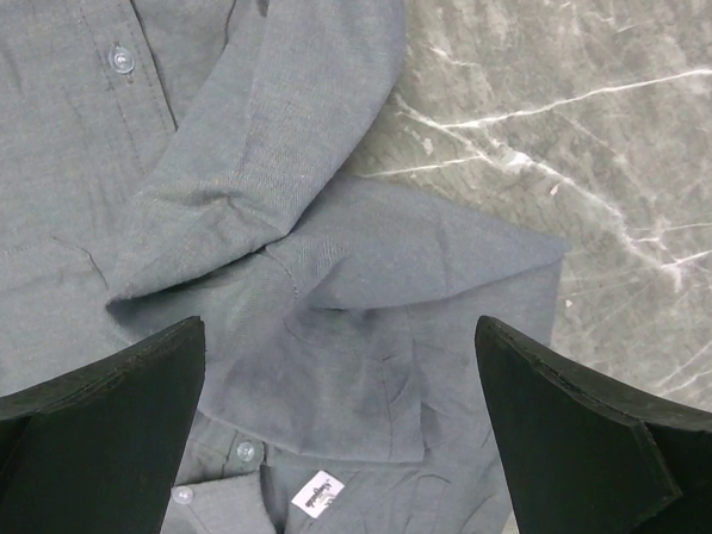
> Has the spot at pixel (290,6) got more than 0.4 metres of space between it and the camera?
no
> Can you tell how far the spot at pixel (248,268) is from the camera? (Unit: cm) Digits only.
19.3
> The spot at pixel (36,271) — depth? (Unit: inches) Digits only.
9.6
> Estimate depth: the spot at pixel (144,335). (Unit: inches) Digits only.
6.6
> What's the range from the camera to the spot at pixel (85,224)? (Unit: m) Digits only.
0.247
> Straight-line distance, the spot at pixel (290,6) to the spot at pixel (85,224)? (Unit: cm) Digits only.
15.3
